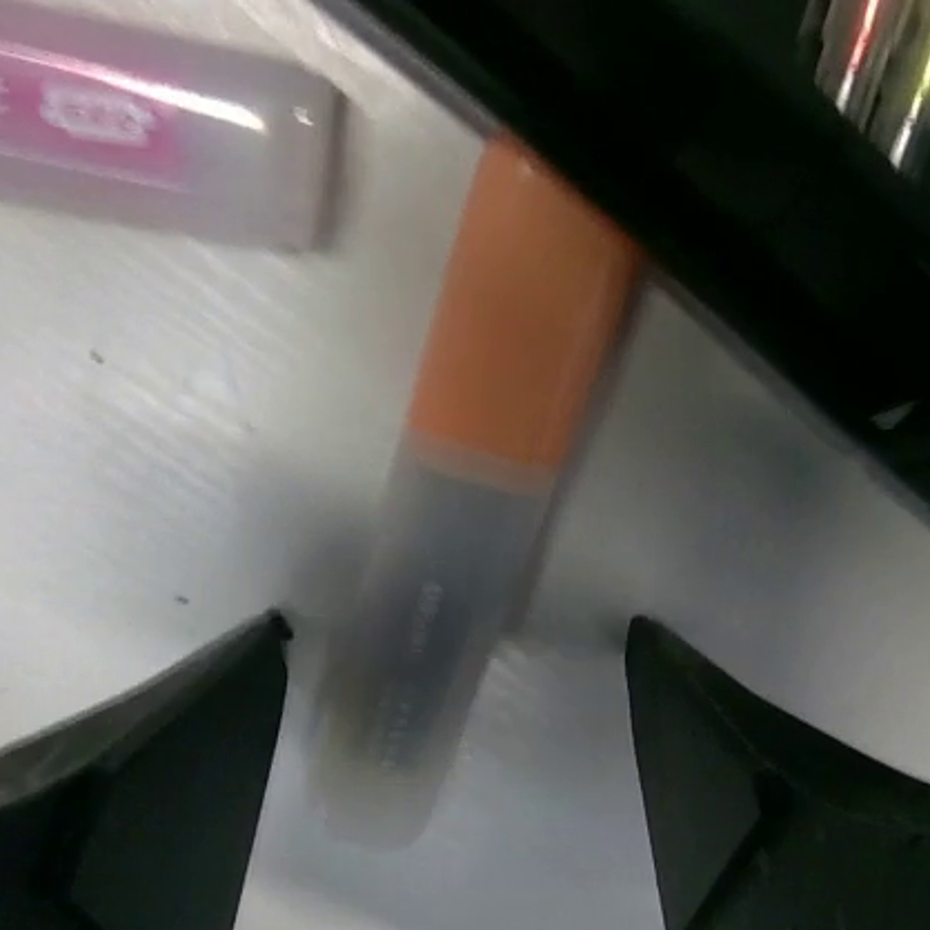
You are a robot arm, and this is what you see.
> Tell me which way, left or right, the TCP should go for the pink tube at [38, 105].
Left
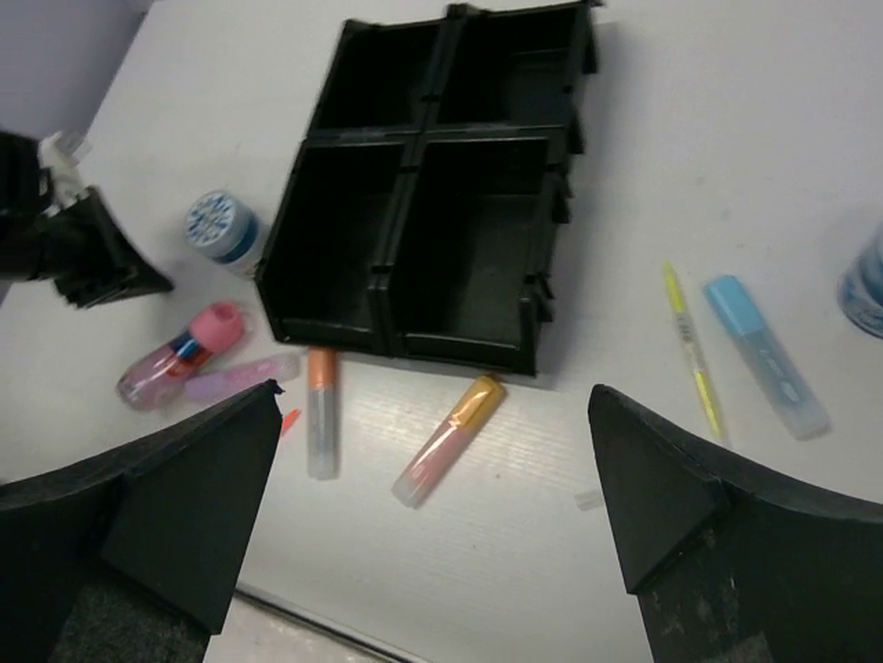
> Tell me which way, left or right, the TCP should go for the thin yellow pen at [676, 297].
Right
